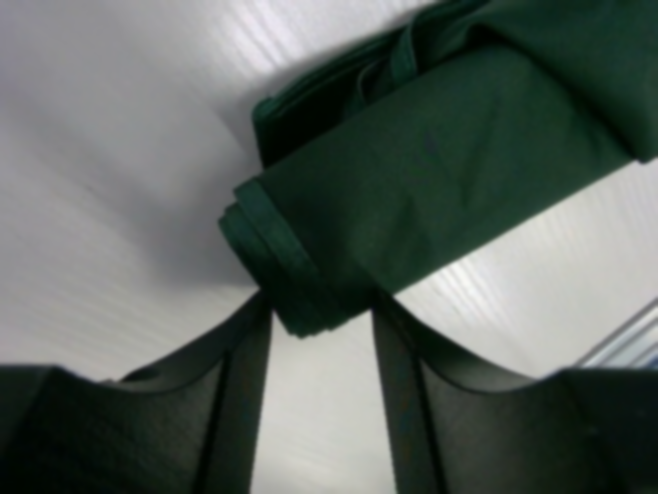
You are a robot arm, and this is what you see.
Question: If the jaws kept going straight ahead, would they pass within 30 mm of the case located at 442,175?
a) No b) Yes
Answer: a)

